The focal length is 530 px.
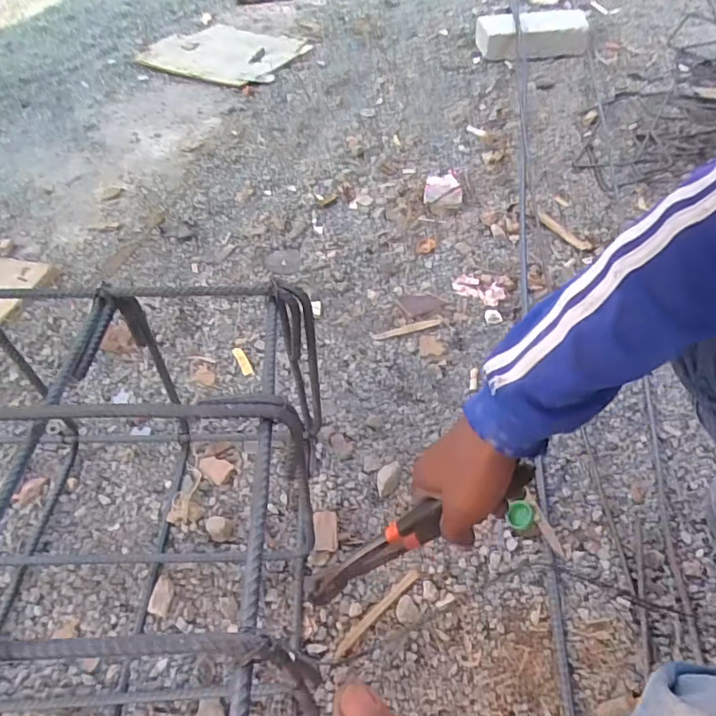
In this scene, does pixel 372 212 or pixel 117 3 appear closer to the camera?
pixel 372 212

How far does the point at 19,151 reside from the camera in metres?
1.199

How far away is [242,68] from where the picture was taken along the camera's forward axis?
1.429m

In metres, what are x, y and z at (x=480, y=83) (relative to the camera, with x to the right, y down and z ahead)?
(0.349, -0.783, 1.512)

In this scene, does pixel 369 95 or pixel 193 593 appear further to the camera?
pixel 369 95

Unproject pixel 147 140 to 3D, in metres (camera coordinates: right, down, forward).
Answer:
(-0.490, -0.504, 1.227)

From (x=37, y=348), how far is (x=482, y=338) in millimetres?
692

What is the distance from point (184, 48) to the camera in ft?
4.939

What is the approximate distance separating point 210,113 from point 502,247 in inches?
31.87

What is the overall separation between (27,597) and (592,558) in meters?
0.612

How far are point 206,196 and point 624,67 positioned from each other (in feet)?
4.276

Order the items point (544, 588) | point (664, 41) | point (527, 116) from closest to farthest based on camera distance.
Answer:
point (544, 588)
point (527, 116)
point (664, 41)

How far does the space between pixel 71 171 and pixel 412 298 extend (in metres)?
0.831

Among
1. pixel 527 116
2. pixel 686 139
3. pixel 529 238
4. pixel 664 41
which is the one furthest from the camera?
pixel 664 41

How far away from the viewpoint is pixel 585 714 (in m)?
0.481

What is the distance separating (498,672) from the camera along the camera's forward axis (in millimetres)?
509

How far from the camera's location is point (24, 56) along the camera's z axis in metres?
1.512

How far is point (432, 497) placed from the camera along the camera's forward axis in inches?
16.62

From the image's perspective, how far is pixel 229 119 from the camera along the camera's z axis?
1.281 meters

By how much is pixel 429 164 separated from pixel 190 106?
24.43 inches

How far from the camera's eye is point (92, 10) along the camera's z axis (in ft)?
5.594

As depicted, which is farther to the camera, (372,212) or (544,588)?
(372,212)

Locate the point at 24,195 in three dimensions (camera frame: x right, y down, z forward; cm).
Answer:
(-69.0, -33.5, 109.3)
